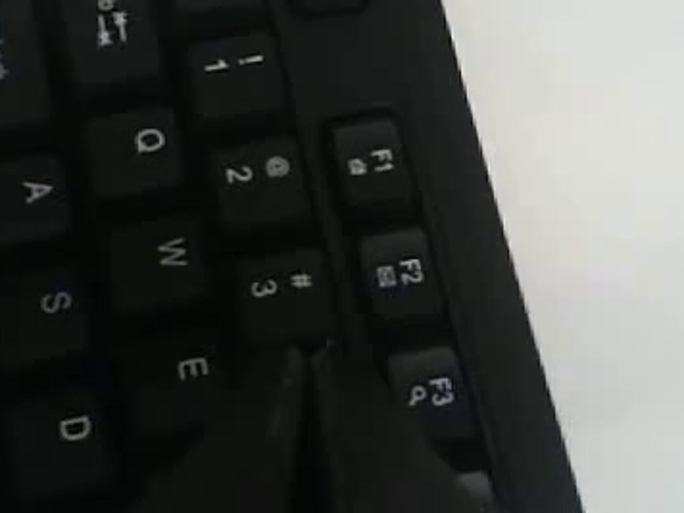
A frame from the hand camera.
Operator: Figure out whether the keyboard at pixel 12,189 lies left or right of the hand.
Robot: left
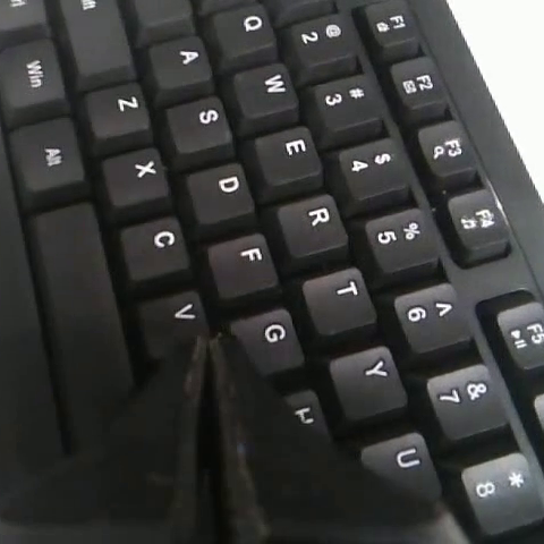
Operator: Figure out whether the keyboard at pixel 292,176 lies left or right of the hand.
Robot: right
